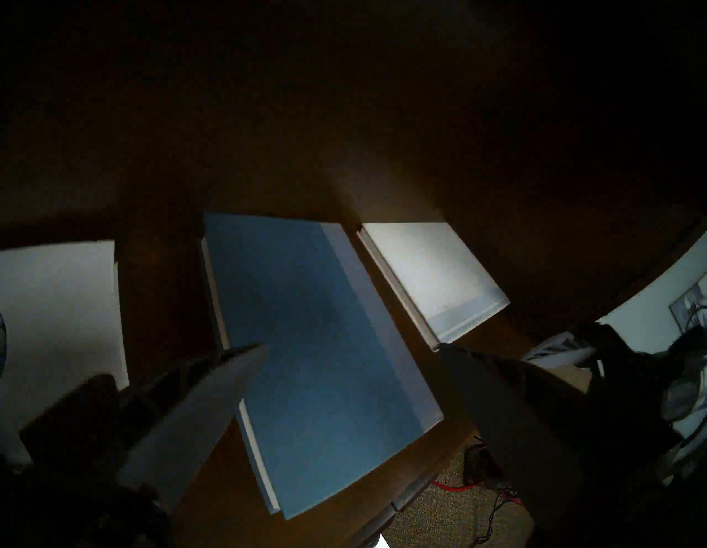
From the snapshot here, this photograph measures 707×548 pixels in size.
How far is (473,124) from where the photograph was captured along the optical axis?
305 millimetres

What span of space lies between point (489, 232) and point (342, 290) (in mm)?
422

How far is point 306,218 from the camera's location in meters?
0.31

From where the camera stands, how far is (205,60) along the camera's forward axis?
13.4 centimetres

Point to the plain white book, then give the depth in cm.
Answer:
(432, 272), 36.9 cm

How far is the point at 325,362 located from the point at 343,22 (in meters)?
0.24

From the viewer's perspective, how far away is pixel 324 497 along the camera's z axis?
0.462 ft

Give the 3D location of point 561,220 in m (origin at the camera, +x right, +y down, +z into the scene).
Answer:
(0.372, -0.097, 0.434)

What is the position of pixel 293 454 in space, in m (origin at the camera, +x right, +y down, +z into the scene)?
(-0.035, 0.106, 0.148)

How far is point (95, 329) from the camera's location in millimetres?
121

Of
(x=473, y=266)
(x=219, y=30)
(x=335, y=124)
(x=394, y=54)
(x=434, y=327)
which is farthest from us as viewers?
(x=473, y=266)

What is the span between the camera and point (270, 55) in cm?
15.1

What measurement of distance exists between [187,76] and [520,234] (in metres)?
0.56

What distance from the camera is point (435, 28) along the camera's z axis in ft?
0.58

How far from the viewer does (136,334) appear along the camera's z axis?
0.559 feet

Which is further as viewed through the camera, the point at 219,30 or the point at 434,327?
the point at 434,327

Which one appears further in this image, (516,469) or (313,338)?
(313,338)

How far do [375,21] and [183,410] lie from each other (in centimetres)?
23.8
